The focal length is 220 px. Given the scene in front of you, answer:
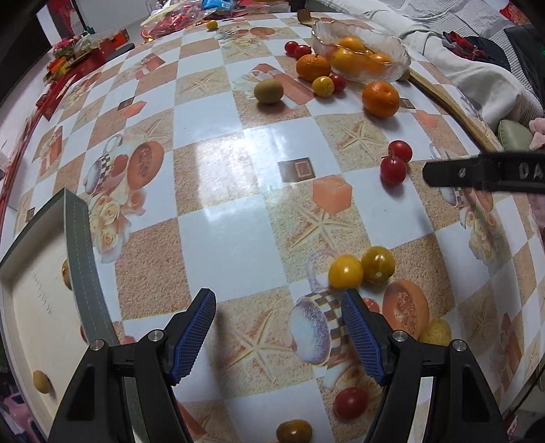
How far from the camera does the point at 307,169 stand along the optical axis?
16.1 centimetres

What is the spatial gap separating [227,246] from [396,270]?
0.118 meters

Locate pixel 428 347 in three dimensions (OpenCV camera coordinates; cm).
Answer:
(6.5, 5.1, 6.2)

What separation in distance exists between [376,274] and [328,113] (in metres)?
0.149

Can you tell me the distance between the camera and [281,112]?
0.184 m

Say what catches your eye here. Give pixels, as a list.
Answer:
- shallow cardboard box [38,311]

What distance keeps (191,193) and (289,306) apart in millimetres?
106

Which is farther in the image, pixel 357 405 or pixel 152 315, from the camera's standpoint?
pixel 152 315

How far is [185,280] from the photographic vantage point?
134 millimetres

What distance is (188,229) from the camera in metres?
0.146

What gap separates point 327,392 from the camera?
10.6 cm

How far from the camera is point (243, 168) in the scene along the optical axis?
0.533 ft

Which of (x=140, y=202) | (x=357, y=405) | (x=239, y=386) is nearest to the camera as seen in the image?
(x=357, y=405)

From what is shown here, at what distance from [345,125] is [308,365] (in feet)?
0.637

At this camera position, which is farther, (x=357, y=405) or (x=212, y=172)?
(x=212, y=172)

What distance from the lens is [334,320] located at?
0.405ft

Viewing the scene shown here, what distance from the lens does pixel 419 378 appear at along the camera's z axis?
0.045 metres

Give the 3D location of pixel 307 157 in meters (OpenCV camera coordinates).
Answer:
(0.027, -0.050, 0.165)
